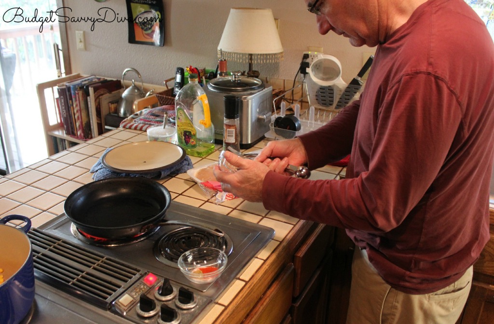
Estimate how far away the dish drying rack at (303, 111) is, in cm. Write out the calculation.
Endpoints: (272, 113), (337, 113)
Real span: about 27.3 cm
Span in pixels = 337 - 272 = 65 px
Focal length: about 410 px
Depth = focal length * real span / span in pixels = 410 * 27.3 / 65 = 172.2 cm
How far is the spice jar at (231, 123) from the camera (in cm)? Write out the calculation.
Endpoints: (231, 95), (230, 150)
Real span: about 18.3 cm
Span in pixels = sqrt((231 - 230)^2 + (150 - 95)^2) = 55 px
Depth = focal length * real span / span in pixels = 410 * 18.3 / 55 = 136.4 cm
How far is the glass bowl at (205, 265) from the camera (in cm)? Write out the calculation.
Endpoints: (177, 263), (227, 263)
Real span: about 10.5 cm
Span in pixels = 227 - 177 = 50 px
Depth = focal length * real span / span in pixels = 410 * 10.5 / 50 = 86.1 cm
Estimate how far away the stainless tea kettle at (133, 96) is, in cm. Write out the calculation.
Endpoints: (132, 67), (124, 118)
Real span: about 27.6 cm
Span in pixels = sqrt((132 - 124)^2 + (118 - 67)^2) = 52 px
Depth = focal length * real span / span in pixels = 410 * 27.6 / 52 = 217.6 cm
